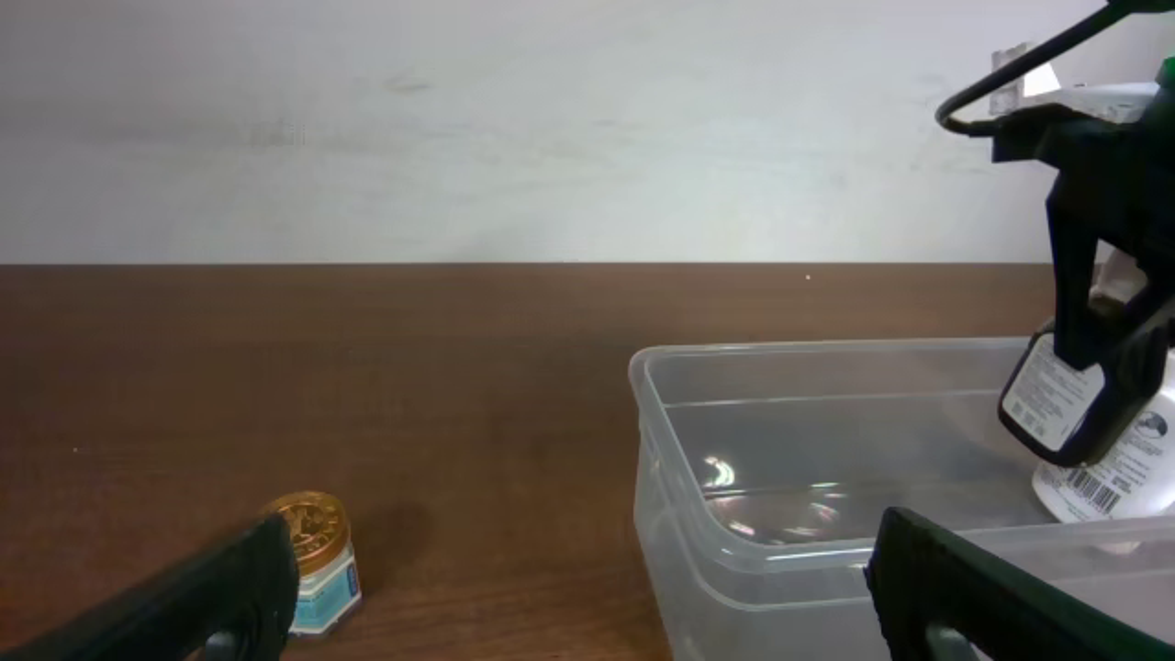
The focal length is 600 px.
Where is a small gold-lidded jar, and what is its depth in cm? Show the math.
Position in the image: (313, 511)
Edge pixels: (302, 493), (330, 626)
Size in the image = √((330 - 302)² + (626 - 493)²) = 136 px
Real size ≈ 6.0 cm
Distance from the camera = focal length × real size / size in the image = 600 × 6.0 / 136 = 26.5 cm
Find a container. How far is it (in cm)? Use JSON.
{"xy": [805, 434], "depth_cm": 33.2}
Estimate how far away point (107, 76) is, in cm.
48.4
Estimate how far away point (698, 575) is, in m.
0.210
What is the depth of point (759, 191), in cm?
64.2
